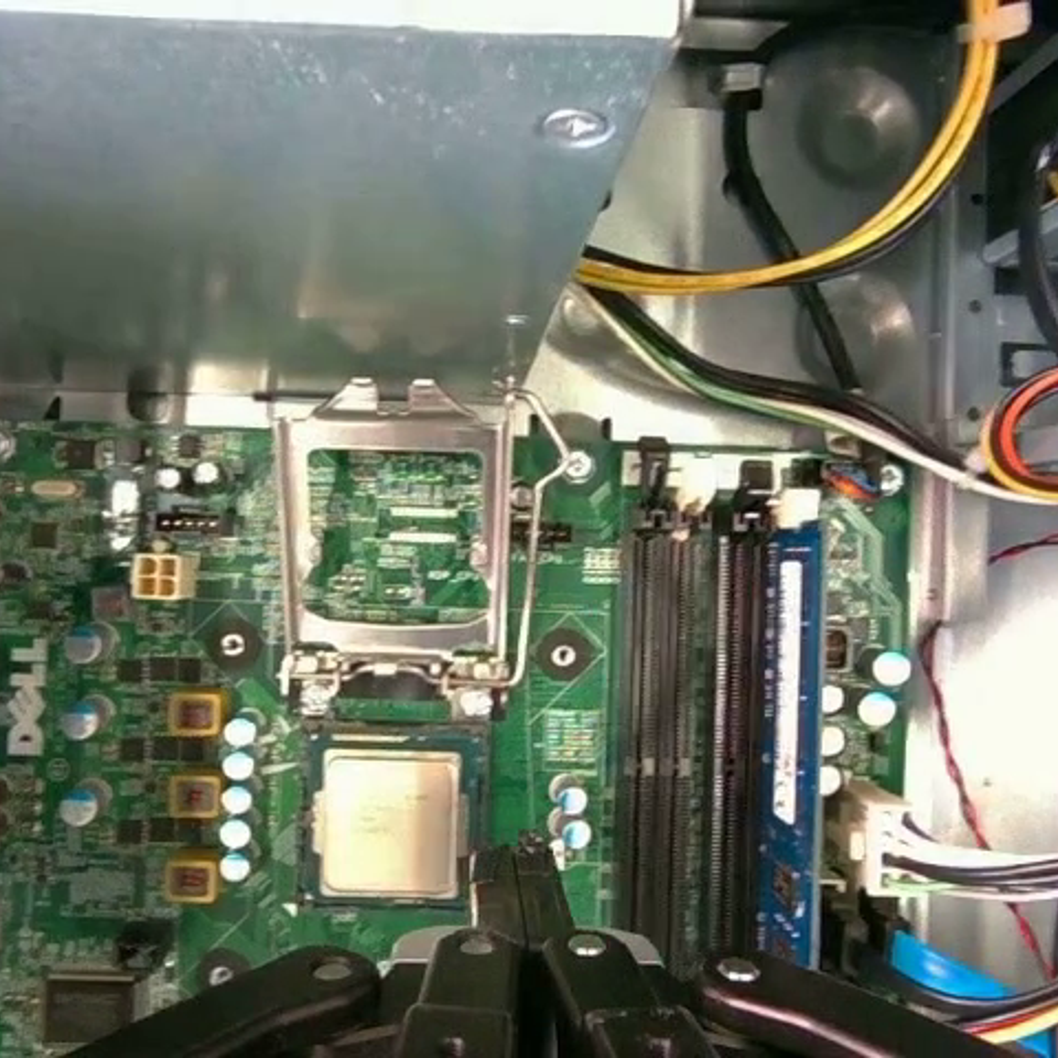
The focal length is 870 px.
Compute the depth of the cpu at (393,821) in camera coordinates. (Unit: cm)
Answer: 19.4
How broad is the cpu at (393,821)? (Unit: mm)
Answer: 34
